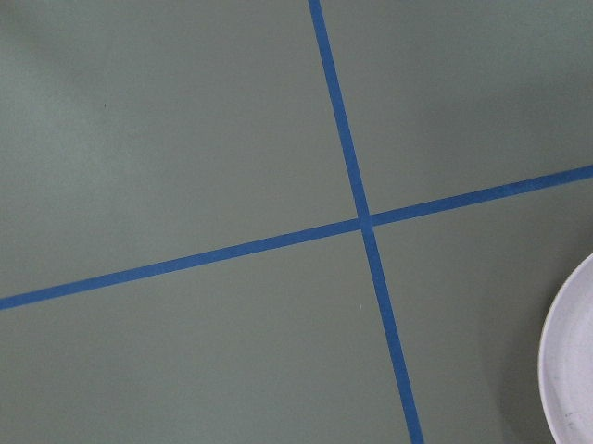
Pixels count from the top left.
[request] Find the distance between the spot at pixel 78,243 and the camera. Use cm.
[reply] 38.8 cm.
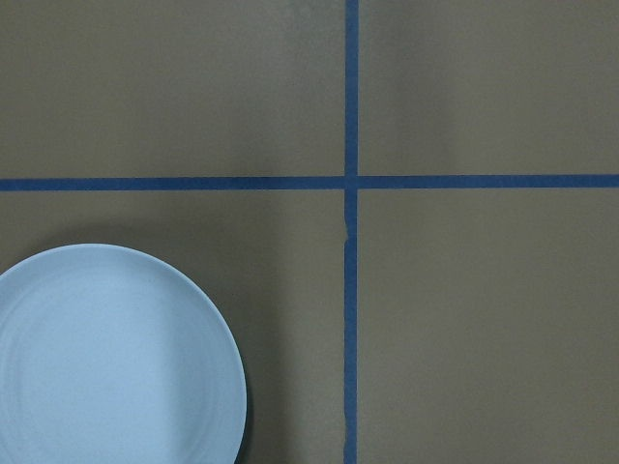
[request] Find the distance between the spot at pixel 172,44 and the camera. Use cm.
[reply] 35.5 cm.
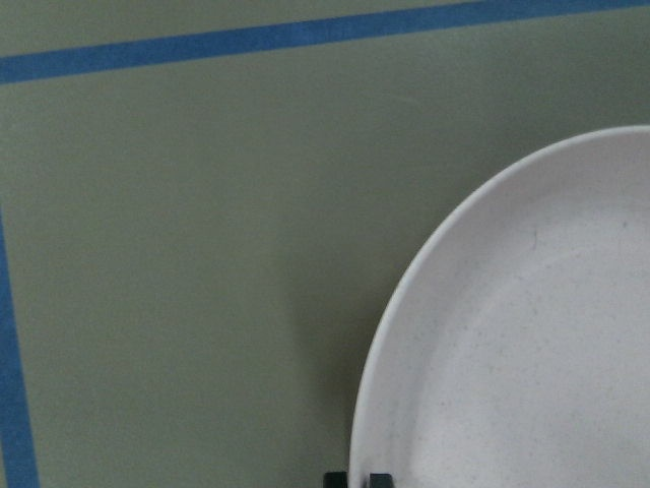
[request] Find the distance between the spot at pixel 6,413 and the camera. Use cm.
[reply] 15.8 cm.
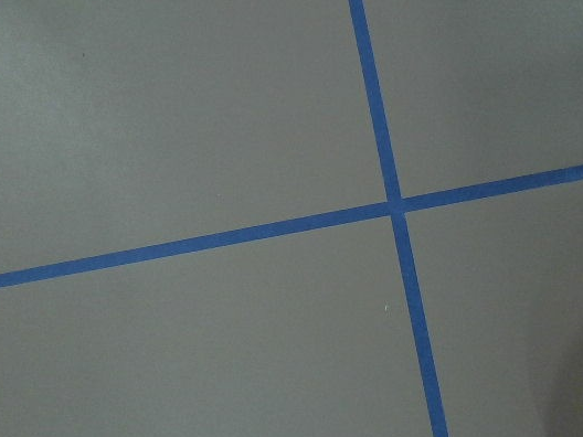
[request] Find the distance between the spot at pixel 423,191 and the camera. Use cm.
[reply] 35.5 cm.
